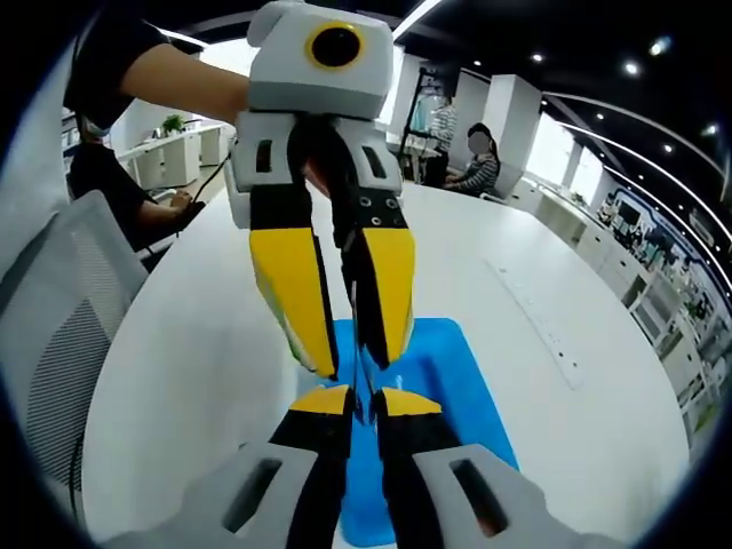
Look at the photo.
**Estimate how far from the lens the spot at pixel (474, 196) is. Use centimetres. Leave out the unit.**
182.0

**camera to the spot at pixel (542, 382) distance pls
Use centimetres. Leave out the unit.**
22.1

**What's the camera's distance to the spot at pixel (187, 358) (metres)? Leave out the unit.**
0.177

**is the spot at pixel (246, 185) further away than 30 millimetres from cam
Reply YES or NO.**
YES.

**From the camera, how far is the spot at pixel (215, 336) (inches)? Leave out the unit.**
8.1

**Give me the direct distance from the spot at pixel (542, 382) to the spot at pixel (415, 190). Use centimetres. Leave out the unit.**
63.9

